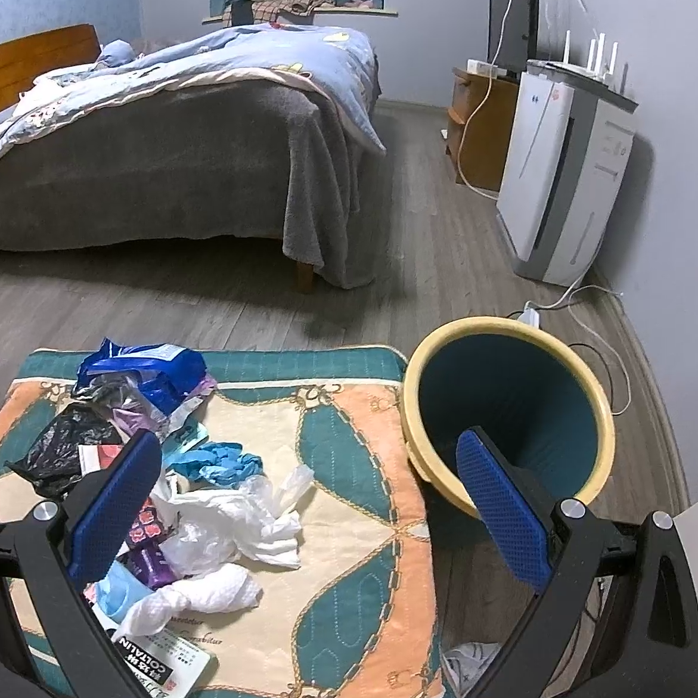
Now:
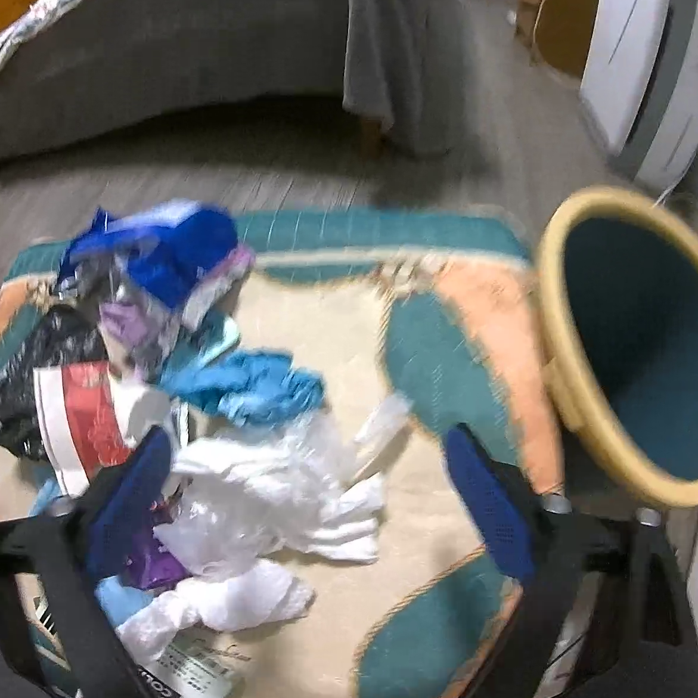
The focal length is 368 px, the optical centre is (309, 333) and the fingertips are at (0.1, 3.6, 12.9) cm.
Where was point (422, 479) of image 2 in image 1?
[325, 517]
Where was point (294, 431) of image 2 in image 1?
[244, 485]
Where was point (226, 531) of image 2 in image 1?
[206, 541]
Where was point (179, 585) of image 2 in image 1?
[174, 583]
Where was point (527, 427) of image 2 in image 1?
[395, 484]
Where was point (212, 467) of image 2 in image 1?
[199, 498]
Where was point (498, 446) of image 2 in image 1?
[375, 495]
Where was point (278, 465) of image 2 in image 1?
[236, 497]
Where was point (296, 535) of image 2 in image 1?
[248, 545]
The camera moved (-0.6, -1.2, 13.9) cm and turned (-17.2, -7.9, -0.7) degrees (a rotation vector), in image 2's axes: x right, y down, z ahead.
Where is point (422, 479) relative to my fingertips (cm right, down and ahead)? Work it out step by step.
Match in image 1: (325, 517)
Lens distortion: too large to triangulate
Depth by eye ≈ 18.1 cm
Right of the camera ≈ 6.1 cm
Down from the camera ≈ 7.9 cm
From the fingertips = (right, down, depth) − fingertips = (6.1, 7.9, 18.1) − (0.1, 3.6, 12.9) = (6.0, 4.3, 5.2) cm
Between the fingers? no
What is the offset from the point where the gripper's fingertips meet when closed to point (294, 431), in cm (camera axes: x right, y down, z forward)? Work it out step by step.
Match in image 1: (244, 485)
Lens distortion: too large to triangulate
Depth by eye ≈ 18.0 cm
Right of the camera ≈ -0.7 cm
Down from the camera ≈ 5.0 cm
From the fingertips = (right, down, depth) − fingertips = (-0.7, 5.0, 18.0) − (0.1, 3.6, 12.9) = (-0.8, 1.4, 5.1) cm
Between the fingers? no
